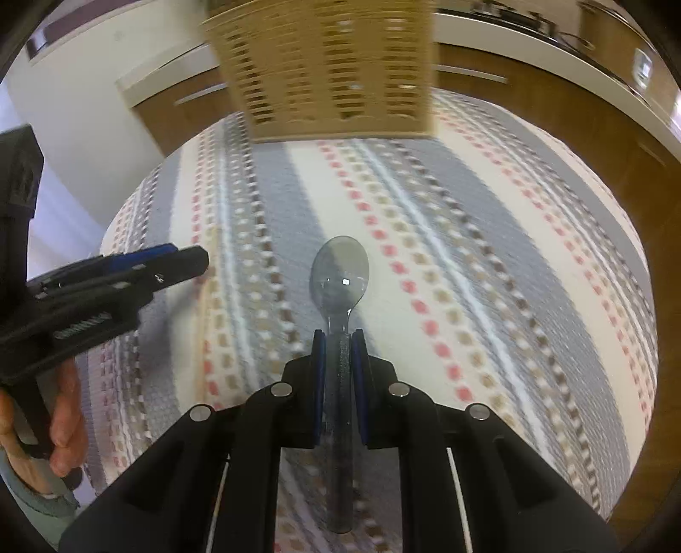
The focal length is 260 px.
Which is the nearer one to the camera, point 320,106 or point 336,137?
point 320,106

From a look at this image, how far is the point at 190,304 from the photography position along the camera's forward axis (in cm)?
15.8

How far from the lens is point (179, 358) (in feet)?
0.464

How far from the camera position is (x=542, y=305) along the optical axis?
11.9cm

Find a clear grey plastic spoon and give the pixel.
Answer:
[340, 272]

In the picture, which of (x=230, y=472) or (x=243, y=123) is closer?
(x=230, y=472)

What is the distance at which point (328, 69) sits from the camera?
0.508 feet

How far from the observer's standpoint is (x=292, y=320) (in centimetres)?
14.2

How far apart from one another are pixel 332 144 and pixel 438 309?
6.56 inches

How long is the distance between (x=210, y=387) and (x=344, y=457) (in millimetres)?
84

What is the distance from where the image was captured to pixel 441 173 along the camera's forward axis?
176mm

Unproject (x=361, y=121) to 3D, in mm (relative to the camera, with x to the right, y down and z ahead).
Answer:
(20, -133, 197)

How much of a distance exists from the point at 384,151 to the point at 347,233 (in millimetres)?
90

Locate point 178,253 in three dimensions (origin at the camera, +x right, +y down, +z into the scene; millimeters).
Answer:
(-93, -14, 133)

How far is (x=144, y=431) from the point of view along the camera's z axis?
11.9cm

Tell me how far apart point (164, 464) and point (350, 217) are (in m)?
0.162

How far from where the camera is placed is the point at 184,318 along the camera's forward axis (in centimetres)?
15.4

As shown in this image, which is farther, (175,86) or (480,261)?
(175,86)
